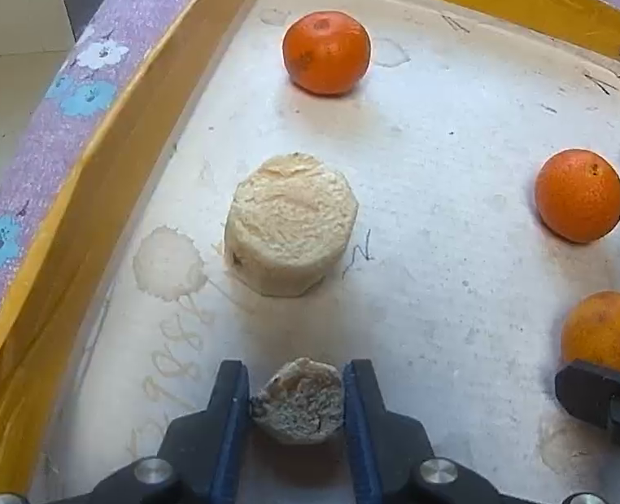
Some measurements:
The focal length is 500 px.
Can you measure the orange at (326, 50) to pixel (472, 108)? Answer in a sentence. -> It's about 7.3 centimeters.
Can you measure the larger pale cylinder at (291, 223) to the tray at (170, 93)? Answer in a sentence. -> It's about 6.6 centimeters.
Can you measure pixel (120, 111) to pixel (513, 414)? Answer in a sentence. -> It's about 13.9 centimeters.
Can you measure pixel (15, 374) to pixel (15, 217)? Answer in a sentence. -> It's about 8.6 centimeters.
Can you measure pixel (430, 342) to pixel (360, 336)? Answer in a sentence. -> It's about 2.1 centimeters.
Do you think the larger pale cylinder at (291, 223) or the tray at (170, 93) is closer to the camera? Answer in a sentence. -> The larger pale cylinder is closer.
